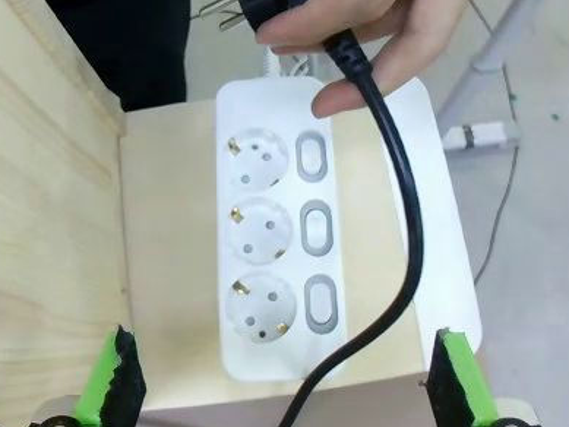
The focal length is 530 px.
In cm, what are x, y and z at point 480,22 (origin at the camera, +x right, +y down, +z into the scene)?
(58.7, -56.2, 143.2)

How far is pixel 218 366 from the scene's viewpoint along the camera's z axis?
0.31m

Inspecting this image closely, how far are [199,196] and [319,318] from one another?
4.43 inches

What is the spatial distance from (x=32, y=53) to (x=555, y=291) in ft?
4.46

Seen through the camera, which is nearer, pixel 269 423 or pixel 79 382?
pixel 79 382

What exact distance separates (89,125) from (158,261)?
0.10 metres

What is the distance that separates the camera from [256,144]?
0.30 m

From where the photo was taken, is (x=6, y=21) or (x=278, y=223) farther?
(x=278, y=223)

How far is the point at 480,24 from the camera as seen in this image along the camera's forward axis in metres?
1.43

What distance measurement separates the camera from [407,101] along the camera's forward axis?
0.35 metres

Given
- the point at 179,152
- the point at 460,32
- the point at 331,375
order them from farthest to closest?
the point at 460,32 > the point at 179,152 > the point at 331,375

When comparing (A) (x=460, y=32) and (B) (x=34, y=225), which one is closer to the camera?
(B) (x=34, y=225)

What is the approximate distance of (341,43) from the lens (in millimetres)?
191

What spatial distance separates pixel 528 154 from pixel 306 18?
52.70 inches

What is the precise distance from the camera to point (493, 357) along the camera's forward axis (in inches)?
48.17

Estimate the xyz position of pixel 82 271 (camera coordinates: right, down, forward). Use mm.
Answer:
(-98, 29, 244)

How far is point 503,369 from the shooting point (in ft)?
3.99

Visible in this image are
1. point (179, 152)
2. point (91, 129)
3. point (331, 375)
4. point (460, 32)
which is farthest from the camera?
point (460, 32)

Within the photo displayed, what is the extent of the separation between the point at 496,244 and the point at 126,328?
1.17 m

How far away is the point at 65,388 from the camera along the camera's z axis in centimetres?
19.9

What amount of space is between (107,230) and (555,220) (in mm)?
1304

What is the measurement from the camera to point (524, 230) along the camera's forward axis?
1293mm

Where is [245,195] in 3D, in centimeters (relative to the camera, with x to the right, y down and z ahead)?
(-2.2, -1.0, 29.6)
